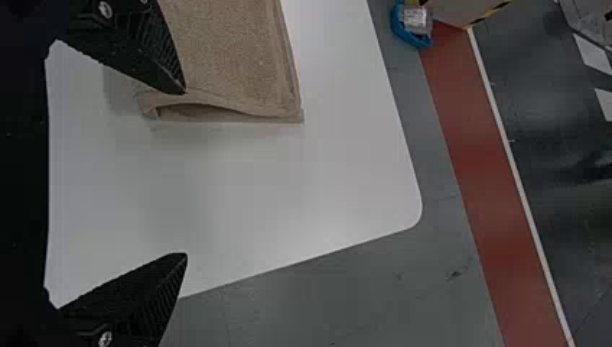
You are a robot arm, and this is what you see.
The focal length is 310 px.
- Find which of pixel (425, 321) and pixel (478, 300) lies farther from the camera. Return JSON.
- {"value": "pixel (478, 300)"}
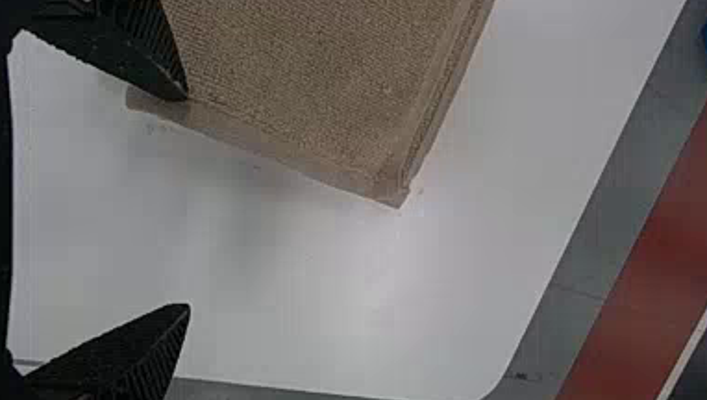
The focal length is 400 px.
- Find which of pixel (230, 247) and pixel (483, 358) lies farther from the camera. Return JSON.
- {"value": "pixel (483, 358)"}
